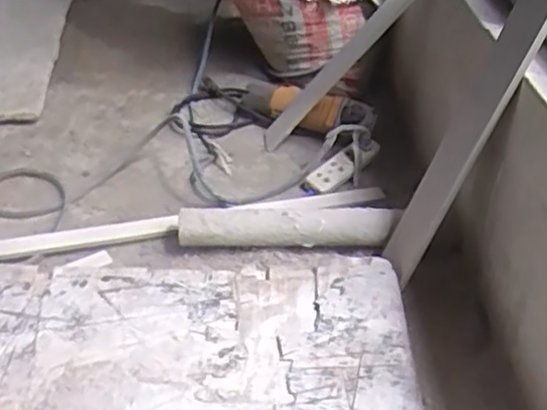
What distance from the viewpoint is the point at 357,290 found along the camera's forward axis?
0.79 meters

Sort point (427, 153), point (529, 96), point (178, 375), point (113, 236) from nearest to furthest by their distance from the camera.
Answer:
point (529, 96), point (178, 375), point (113, 236), point (427, 153)

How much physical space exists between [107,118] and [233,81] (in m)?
0.23

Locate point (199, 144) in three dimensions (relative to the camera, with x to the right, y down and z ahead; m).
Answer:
(-0.115, -0.095, 1.075)

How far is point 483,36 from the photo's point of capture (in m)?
0.75

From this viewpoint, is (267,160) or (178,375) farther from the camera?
(267,160)

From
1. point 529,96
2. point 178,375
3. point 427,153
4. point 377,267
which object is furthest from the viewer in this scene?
point 427,153

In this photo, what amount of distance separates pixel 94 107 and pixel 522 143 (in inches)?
29.93

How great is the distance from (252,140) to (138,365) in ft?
1.60

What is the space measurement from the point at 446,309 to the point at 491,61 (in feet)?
1.02

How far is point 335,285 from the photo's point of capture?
31.39 inches

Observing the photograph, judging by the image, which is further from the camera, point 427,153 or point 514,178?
point 427,153

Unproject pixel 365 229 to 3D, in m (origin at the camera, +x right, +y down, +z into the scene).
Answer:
(0.119, 0.032, 0.865)

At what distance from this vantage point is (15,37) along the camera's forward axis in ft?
4.14

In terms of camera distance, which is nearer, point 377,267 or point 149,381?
point 149,381

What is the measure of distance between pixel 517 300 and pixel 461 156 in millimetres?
184

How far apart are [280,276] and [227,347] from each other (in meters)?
0.12

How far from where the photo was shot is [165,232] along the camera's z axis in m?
0.91

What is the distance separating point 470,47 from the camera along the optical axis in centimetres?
78.2

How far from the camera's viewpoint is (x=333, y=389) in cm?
71.0

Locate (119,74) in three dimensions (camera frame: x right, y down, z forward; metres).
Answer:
(-0.282, -0.241, 1.259)

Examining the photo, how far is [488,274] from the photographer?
769 millimetres

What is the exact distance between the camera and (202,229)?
0.87 m
